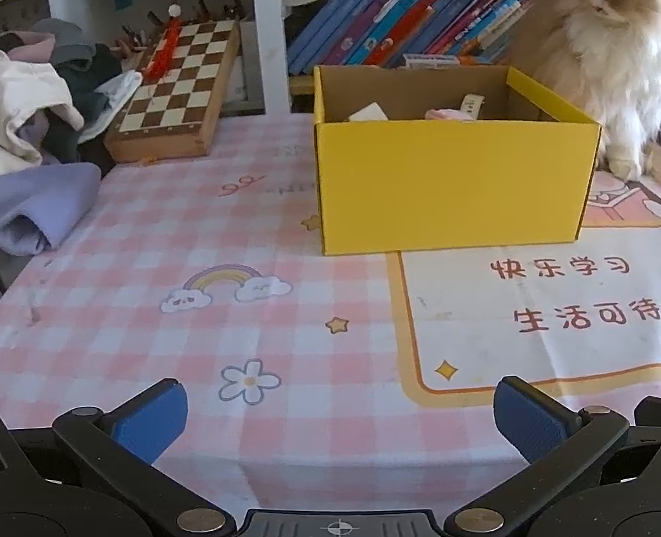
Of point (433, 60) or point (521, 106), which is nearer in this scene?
point (521, 106)

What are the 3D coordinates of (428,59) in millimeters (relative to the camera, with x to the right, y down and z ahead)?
(155, -333, 694)

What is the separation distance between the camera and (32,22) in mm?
870

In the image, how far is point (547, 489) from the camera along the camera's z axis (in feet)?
0.21

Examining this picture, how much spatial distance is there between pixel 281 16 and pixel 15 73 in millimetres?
396

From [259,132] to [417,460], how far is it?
532 millimetres

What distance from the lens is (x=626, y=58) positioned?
414mm

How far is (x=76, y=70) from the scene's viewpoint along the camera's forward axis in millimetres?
589

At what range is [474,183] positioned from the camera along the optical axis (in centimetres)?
36.1

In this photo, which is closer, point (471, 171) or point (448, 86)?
point (471, 171)

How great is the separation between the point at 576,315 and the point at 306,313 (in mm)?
205

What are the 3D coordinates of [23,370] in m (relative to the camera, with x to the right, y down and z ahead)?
(-0.236, 0.078, 0.303)

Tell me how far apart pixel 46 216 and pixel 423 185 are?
0.37 m

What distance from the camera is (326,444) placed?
0.26m

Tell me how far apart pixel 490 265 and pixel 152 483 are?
353 millimetres

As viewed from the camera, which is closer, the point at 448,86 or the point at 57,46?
the point at 448,86

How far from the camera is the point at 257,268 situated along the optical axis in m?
0.39

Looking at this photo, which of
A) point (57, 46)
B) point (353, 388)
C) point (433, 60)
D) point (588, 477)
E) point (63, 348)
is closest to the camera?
point (588, 477)

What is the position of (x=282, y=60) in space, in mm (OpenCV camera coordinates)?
(-75, -320, 679)

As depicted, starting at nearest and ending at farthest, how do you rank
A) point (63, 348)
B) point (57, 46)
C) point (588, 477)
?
point (588, 477) → point (63, 348) → point (57, 46)

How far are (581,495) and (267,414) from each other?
9.20 inches

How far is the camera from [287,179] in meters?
0.53

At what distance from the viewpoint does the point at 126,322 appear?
1.132 feet
